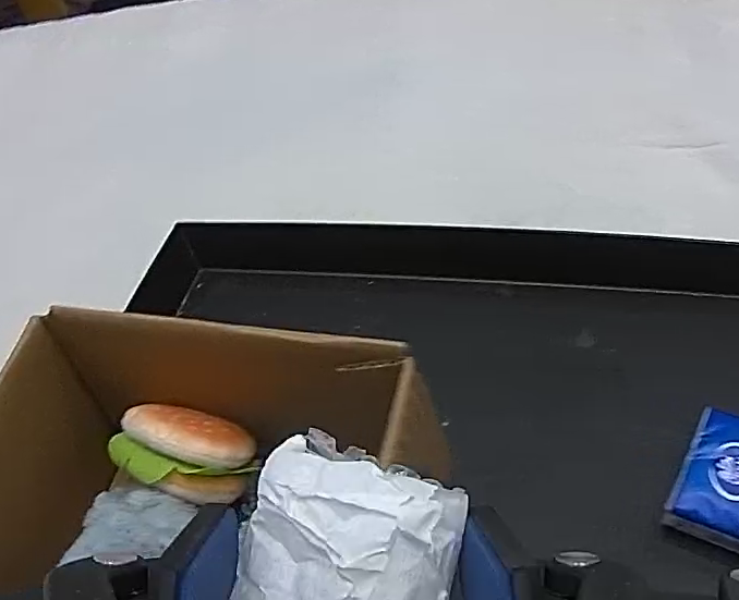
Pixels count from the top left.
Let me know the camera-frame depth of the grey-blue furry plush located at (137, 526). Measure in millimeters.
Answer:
263 mm
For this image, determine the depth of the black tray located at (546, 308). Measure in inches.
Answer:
15.2 in
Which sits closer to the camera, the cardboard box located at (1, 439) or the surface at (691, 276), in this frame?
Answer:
The cardboard box located at (1, 439)
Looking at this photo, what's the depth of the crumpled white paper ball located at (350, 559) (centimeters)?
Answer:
12.4 cm
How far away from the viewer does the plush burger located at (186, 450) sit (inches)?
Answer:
11.0 in
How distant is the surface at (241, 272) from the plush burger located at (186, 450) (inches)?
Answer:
7.0 in
